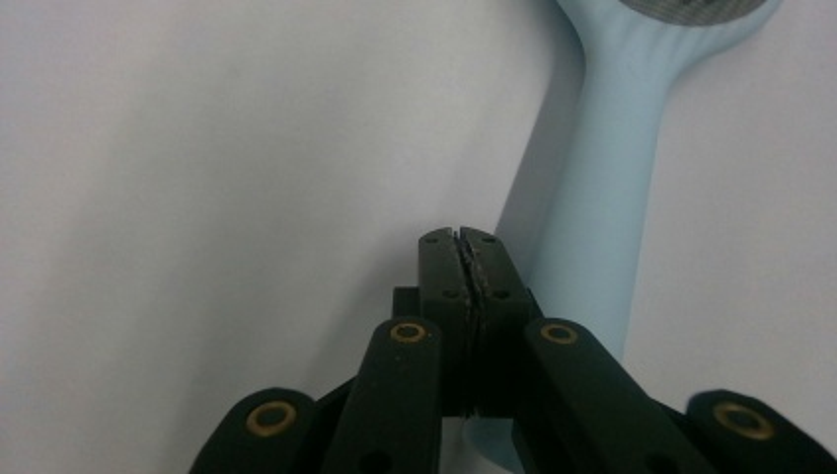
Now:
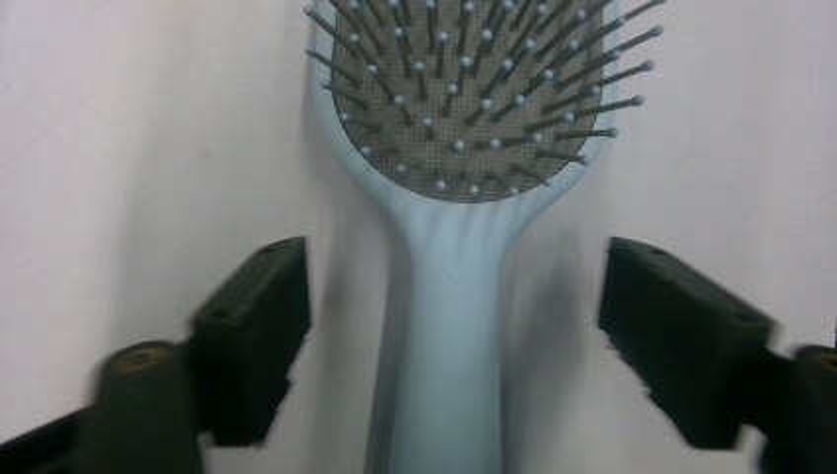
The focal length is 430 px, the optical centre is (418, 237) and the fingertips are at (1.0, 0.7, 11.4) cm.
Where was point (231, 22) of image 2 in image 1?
out of view
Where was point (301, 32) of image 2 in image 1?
out of view
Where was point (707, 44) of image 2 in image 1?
out of view
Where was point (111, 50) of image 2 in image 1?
out of view
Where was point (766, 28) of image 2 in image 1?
out of view
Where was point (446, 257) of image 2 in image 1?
[636, 61]
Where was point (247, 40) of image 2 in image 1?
out of view
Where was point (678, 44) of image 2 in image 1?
out of view
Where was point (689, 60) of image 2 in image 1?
out of view
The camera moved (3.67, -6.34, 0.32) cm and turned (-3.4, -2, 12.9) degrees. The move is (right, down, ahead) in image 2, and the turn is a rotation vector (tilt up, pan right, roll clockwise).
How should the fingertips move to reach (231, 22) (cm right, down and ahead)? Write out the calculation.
Match in image 1: out of view, so can't triangulate
Estimated depth ≈ 11.9 cm
Right of the camera = (x - centre x) × depth / focal length = (231 - 418) × 11.9 / 430 = -5.2 cm
Down from the camera = (y - centre y) × depth / focal length = (22 - 237) × 11.9 / 430 = -6.0 cm
Offset = (right, down, depth) - fingertips = (-5.2, -6.0, 11.9) - (1.0, 0.7, 11.4) = (-6.2, -6.7, 0.5) cm
Is that point where the fingertips would close? no
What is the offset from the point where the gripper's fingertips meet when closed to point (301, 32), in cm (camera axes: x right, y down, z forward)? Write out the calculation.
Match in image 1: out of view, so can't triangulate
Estimated depth ≈ 11.9 cm
Right of the camera = (x - centre x) × depth / focal length = (301 - 418) × 11.9 / 430 = -3.2 cm
Down from the camera = (y - centre y) × depth / focal length = (32 - 237) × 11.9 / 430 = -5.7 cm
Offset = (right, down, depth) - fingertips = (-3.2, -5.7, 11.9) - (1.0, 0.7, 11.4) = (-4.2, -6.4, 0.5) cm
Is that point where the fingertips would close? no
